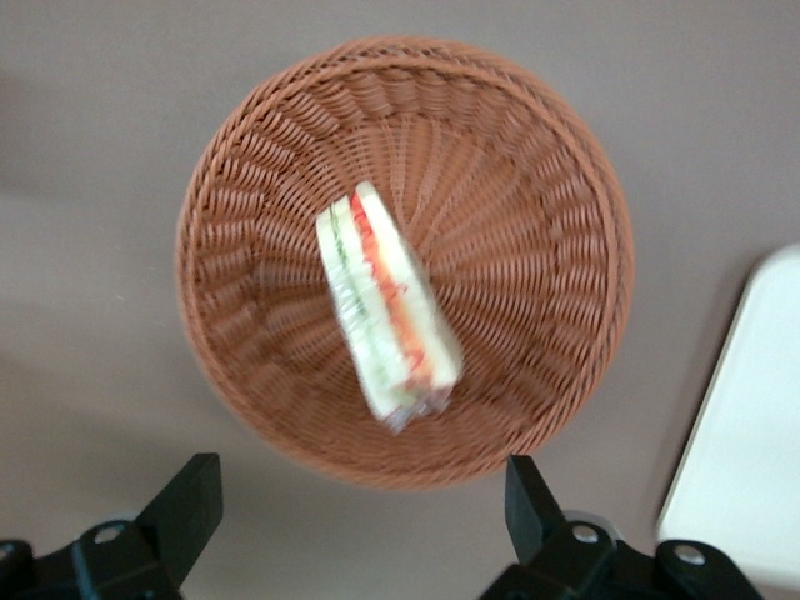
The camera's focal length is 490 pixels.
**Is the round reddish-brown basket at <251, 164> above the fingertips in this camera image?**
Yes.

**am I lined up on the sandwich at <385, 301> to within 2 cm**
No

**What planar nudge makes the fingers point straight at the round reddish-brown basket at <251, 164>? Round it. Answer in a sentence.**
Move 9 cm left and 12 cm up to align with the round reddish-brown basket at <251, 164>.

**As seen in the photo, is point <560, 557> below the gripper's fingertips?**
Yes.

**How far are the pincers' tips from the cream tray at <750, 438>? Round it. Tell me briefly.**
The fingertips are 36 cm from the cream tray at <750, 438>.

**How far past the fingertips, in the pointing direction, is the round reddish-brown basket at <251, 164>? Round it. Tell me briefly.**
About 18 cm, forward only.

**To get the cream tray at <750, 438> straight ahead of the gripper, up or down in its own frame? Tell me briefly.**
Move down.

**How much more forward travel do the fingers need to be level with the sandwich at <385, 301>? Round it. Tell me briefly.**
12 cm from the fingertips.

